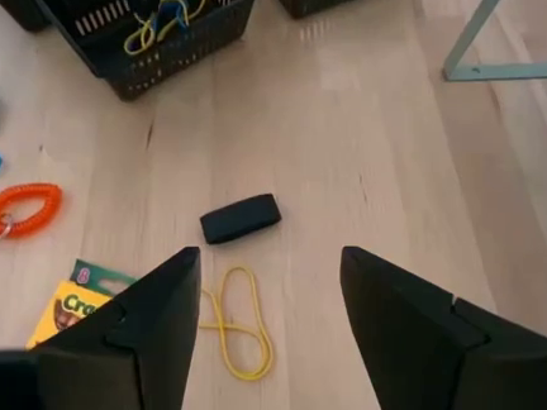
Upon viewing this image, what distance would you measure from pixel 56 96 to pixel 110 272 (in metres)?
0.170

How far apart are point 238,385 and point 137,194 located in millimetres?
153

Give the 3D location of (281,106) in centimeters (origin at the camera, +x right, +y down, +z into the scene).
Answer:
(0.6, -8.2, 34.5)

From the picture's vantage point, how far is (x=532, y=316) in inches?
11.26

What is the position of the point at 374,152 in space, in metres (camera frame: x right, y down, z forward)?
(0.078, -0.042, 0.331)

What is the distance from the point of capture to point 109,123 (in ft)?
1.077

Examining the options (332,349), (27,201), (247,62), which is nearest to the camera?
(332,349)

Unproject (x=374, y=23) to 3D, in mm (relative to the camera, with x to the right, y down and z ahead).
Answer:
(93, -170, 389)

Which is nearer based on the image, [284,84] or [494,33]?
[284,84]

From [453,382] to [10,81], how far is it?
40.1cm

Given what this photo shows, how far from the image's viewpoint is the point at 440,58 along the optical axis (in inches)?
14.78

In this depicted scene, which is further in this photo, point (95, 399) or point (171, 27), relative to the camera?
point (171, 27)

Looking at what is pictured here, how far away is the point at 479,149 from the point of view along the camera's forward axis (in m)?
0.337

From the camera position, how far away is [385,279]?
0.286 ft

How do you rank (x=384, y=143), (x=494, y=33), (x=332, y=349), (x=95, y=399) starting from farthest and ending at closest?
(x=494, y=33), (x=384, y=143), (x=332, y=349), (x=95, y=399)

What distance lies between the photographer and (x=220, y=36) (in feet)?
1.131

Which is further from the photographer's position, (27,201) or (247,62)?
(247,62)

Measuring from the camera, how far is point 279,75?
1.176 feet

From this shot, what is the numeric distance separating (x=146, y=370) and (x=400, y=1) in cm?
43.1

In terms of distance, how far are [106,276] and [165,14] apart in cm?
24.6

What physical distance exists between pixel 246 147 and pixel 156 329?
0.885 feet

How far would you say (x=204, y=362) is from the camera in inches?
10.24

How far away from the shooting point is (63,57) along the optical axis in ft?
1.162
